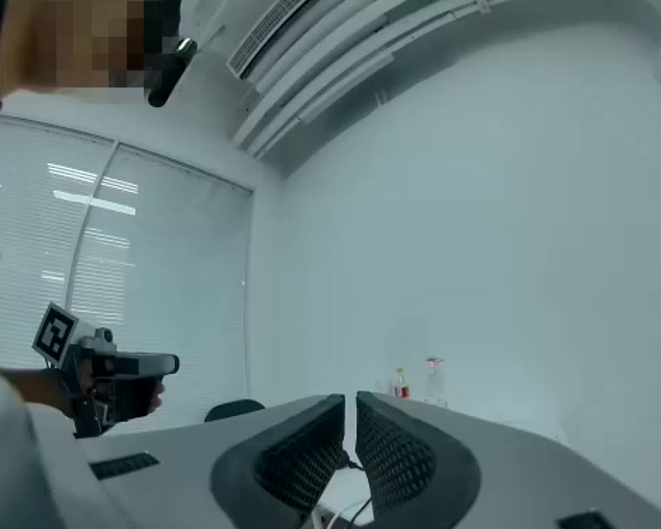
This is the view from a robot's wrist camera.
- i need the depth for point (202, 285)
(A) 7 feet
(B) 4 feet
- B
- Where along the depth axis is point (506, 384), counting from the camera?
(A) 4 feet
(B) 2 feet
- B
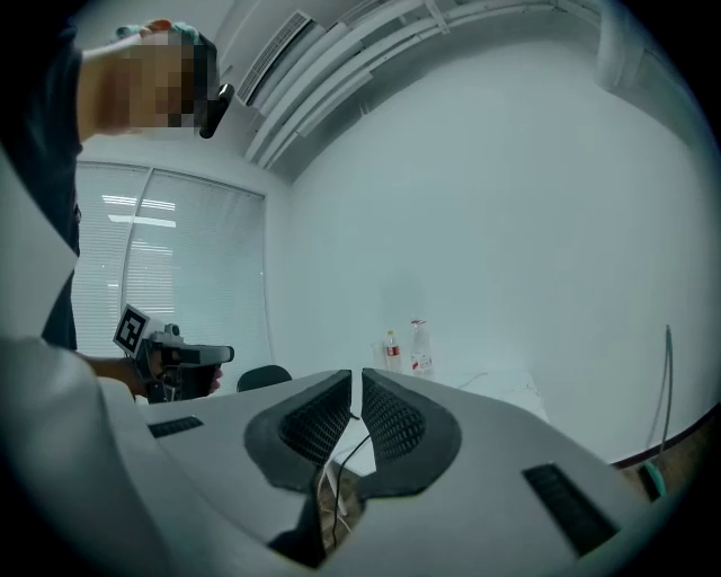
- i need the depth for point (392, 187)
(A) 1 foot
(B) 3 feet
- B
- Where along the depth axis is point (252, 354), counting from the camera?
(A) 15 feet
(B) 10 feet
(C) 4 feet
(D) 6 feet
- C
